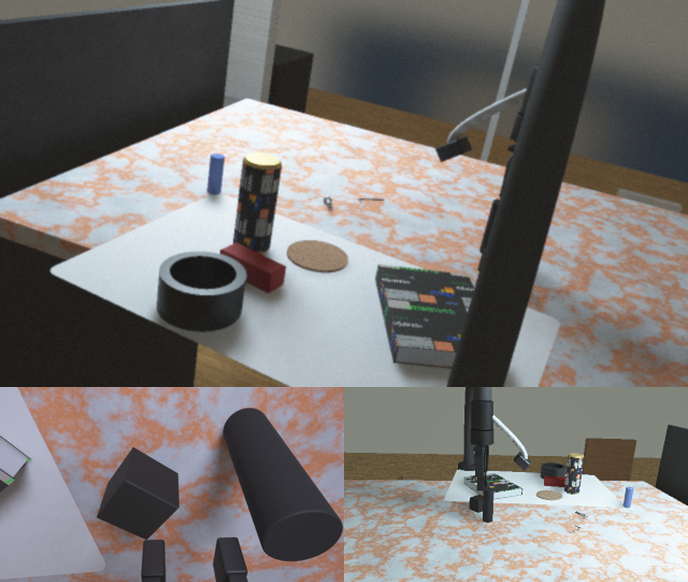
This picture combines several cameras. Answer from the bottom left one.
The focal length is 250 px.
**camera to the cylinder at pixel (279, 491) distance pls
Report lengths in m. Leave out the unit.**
0.092

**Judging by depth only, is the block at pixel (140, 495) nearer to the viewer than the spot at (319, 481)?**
Yes

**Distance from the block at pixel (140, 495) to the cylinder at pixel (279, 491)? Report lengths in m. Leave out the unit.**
0.078

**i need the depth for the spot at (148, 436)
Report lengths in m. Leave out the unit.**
0.162

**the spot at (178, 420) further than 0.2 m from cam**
No

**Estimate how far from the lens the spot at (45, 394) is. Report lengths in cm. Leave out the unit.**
14.6

